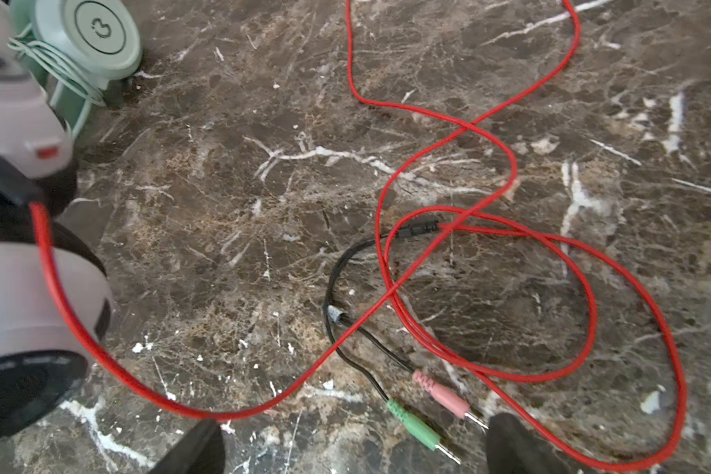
does the gripper's pointing line pass within 2 in of the pink plug at (444, 396)
[1] Yes [2] No
Answer:
2
Where is the green plug at (414, 426) left-right relative to the gripper fingers, and how far?
[1] right by 1.4 in [2] left by 1.4 in
Answer:
1
how far in front of the tool tip is the pink plug at (444, 396), along the approach
[1] 4.4 in [2] 3.0 in
Answer:
2
How far is the green plug at (414, 426) beyond where the jaws currently end, along the gripper axis?
[1] 2.7 in [2] 4.5 in
Answer:
1
